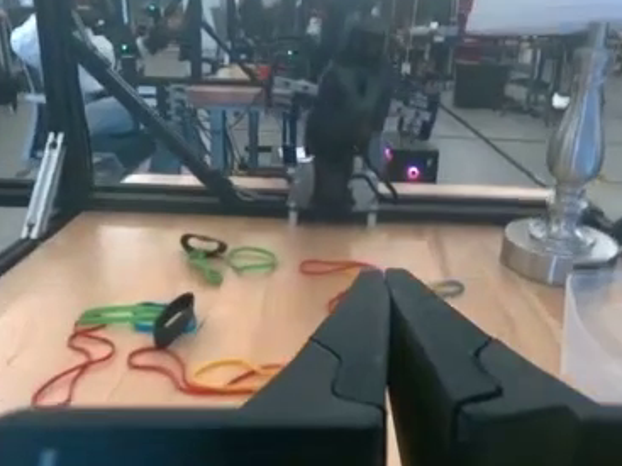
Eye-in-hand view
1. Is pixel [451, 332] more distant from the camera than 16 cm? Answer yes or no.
no
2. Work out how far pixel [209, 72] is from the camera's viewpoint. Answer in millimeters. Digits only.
2107
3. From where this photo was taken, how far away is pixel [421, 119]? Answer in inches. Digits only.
23.8
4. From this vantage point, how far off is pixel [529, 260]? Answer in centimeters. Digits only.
60.4
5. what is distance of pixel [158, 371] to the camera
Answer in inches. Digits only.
17.3
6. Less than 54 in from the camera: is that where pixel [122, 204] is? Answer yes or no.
yes
